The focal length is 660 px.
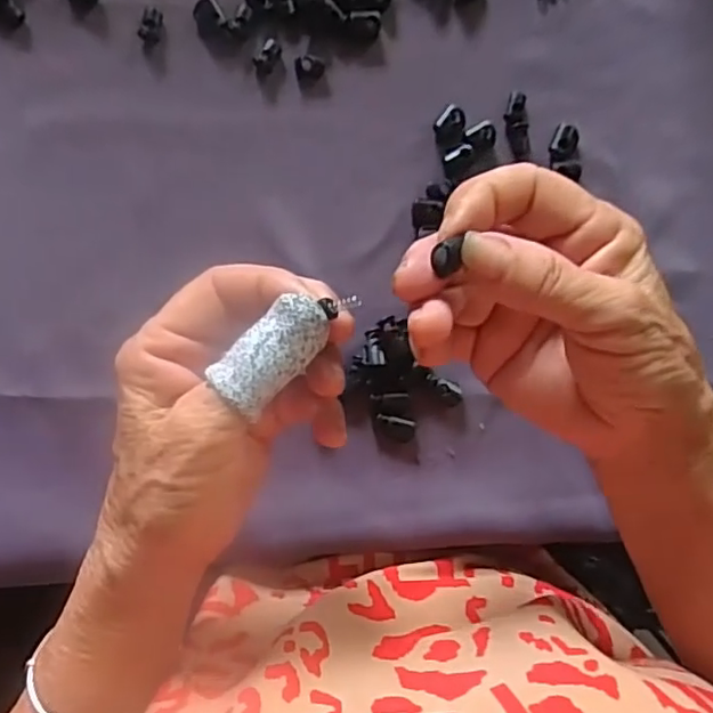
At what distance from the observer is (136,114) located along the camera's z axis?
1.065 feet

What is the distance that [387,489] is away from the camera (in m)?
0.34

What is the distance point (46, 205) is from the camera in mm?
319

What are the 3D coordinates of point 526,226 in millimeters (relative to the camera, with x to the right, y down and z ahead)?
(61, -46, 247)

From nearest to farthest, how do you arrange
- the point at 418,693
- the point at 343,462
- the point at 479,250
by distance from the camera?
the point at 479,250 → the point at 418,693 → the point at 343,462

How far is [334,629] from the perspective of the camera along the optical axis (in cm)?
28.9

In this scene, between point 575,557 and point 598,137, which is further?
point 575,557

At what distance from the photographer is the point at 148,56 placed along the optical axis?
1.068 feet

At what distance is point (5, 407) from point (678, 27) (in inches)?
15.13

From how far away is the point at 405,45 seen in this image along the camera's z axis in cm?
34.1

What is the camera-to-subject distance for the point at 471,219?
22.9 centimetres

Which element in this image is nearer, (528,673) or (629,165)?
(528,673)

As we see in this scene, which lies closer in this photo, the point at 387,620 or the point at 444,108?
the point at 387,620

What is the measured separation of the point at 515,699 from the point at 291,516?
0.15 metres

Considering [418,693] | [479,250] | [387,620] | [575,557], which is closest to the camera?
[479,250]

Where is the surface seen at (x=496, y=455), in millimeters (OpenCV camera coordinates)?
(74, 53, 348)

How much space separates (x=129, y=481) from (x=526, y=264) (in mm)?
154

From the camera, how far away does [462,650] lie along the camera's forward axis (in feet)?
0.88

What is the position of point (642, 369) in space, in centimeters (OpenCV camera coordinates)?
(9.7, 0.5, 22.9)

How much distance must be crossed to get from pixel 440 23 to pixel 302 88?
0.247ft

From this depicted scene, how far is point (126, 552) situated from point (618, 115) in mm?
315

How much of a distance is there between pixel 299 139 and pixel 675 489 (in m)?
0.23

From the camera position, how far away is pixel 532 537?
346 mm
